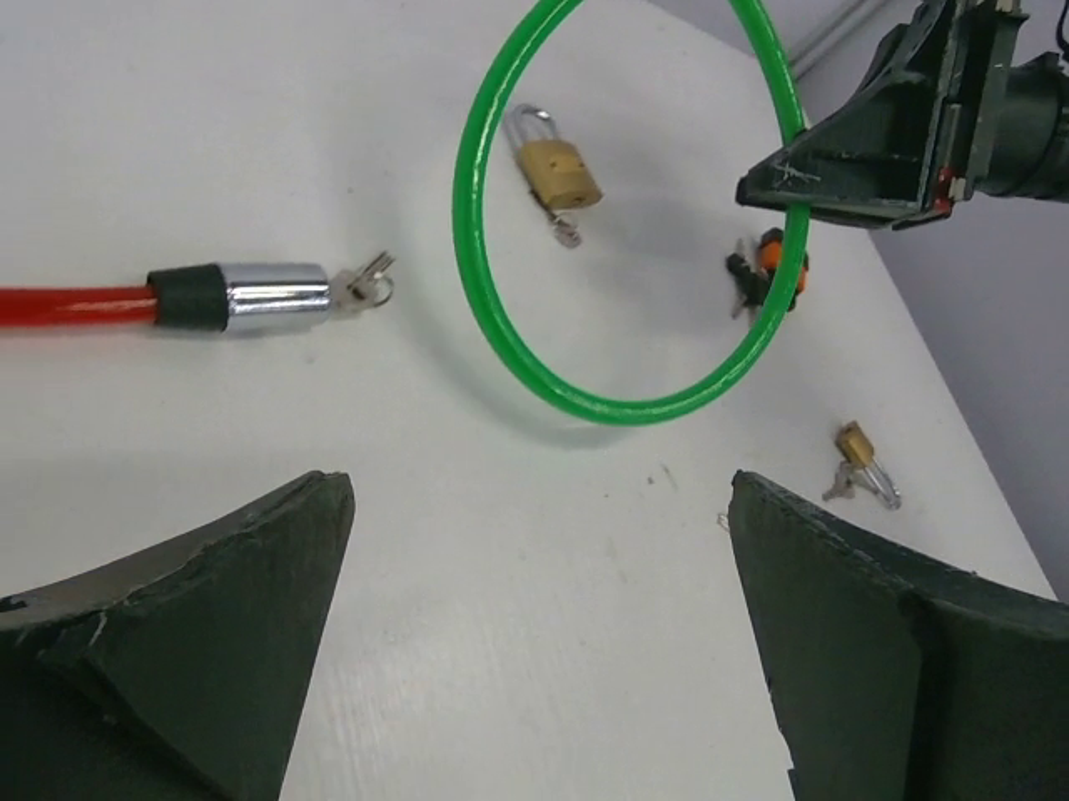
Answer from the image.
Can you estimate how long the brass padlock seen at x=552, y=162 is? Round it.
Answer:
It's 0.07 m long.
